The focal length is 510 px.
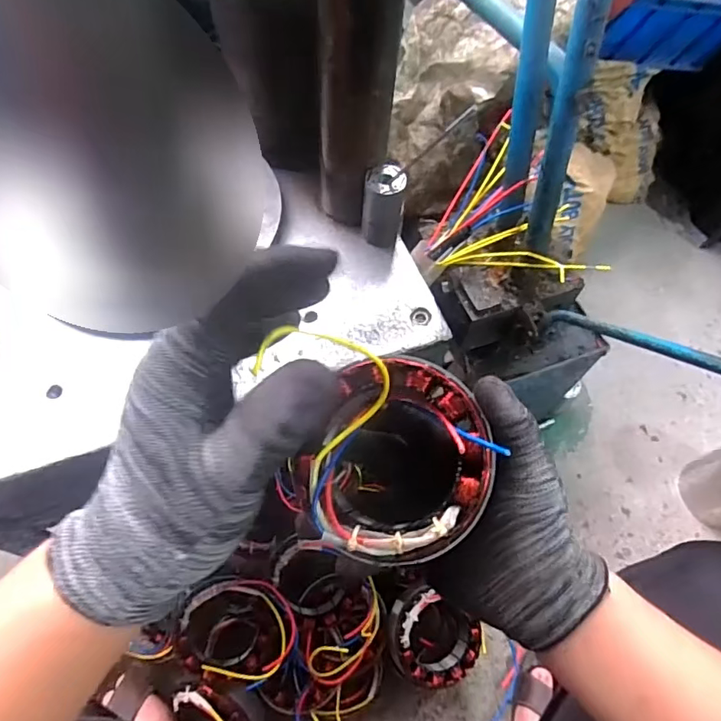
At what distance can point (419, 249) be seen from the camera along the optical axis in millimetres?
610

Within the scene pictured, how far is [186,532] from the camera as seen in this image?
19.1cm

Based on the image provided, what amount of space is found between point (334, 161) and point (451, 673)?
0.598 m

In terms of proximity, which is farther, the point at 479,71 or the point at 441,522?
the point at 479,71

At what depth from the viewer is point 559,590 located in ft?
0.928

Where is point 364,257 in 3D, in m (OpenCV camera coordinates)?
(0.004, -0.105, 0.525)

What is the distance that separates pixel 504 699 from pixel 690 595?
44.9cm

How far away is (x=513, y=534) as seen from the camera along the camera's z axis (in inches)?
11.26

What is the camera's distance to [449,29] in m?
0.659

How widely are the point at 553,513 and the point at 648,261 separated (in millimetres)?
1034

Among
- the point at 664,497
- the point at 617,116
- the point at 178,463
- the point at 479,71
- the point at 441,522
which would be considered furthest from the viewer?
the point at 617,116

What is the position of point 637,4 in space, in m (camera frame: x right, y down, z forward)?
(0.442, -0.567, 0.817)

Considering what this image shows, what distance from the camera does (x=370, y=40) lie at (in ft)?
1.267

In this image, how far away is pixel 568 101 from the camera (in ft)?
1.431

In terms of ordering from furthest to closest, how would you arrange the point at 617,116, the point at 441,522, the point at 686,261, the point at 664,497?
the point at 686,261 > the point at 617,116 > the point at 664,497 > the point at 441,522

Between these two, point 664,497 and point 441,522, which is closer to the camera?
point 441,522

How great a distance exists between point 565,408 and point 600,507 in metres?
0.177

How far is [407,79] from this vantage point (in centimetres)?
66.6

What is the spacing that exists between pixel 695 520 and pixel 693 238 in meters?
0.653

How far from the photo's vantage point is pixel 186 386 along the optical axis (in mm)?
197

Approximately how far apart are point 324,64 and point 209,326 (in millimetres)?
308

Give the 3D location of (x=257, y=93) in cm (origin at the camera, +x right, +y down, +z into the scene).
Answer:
(-10.0, -25.9, 49.8)

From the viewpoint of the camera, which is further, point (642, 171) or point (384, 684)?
point (642, 171)
